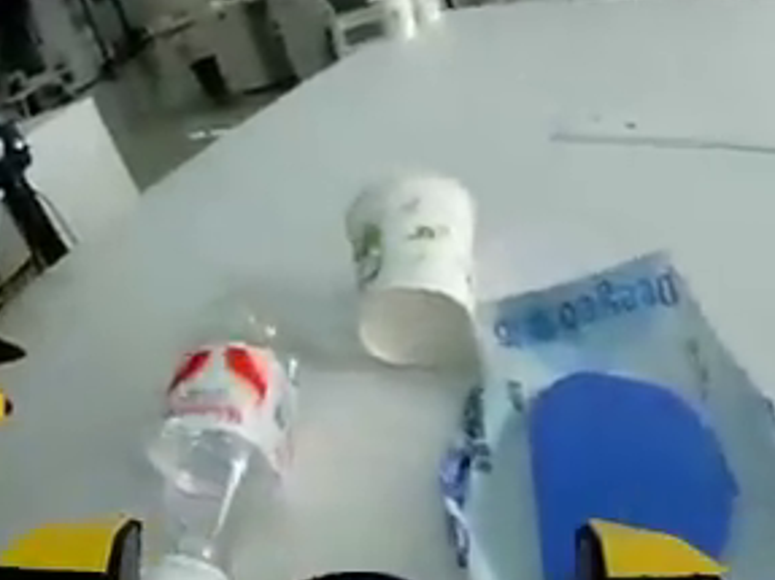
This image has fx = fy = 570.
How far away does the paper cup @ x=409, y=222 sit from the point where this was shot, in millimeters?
about 273 mm
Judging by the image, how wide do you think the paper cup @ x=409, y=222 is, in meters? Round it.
about 0.05 m
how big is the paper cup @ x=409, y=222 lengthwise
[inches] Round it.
about 4 in
